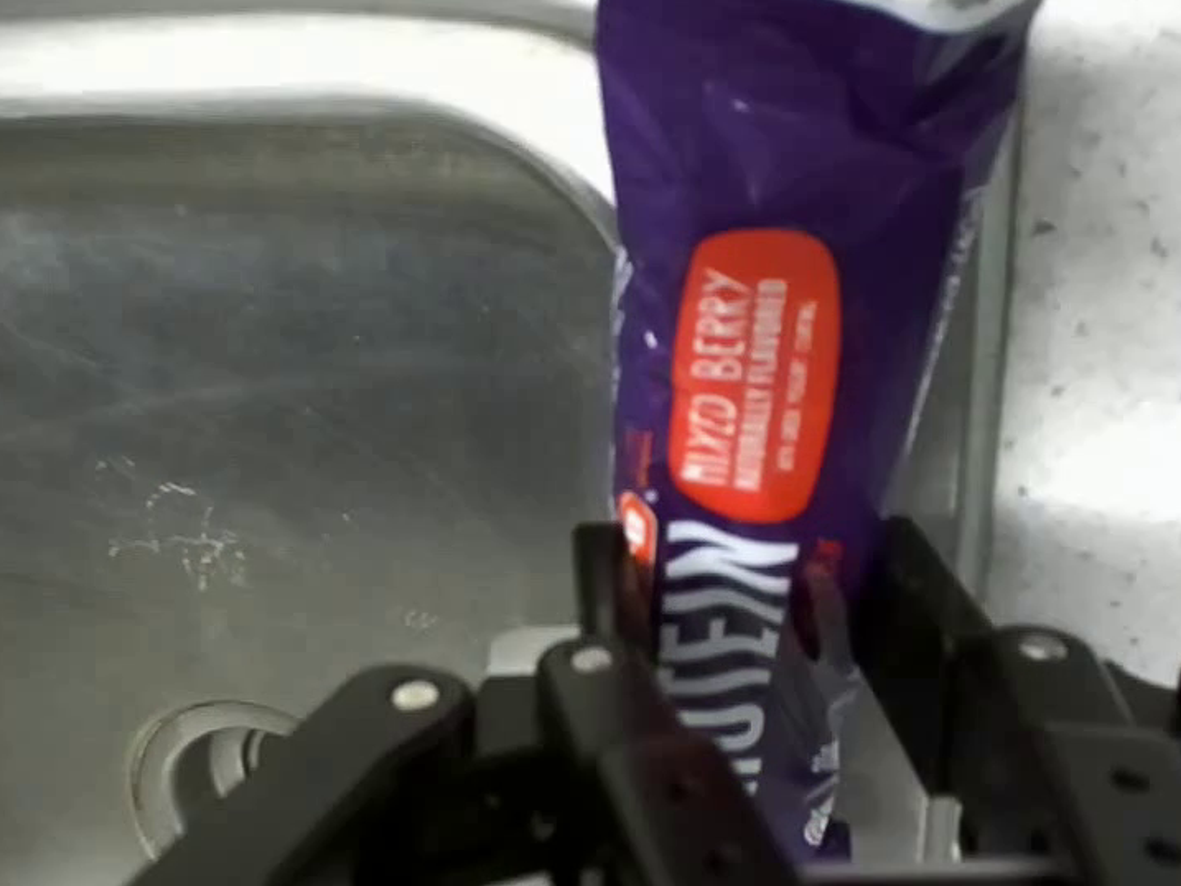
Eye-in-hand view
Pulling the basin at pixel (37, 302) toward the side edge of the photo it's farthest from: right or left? Right.
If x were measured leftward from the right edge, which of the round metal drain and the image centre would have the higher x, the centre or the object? The object.
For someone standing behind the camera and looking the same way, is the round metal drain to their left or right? Left.
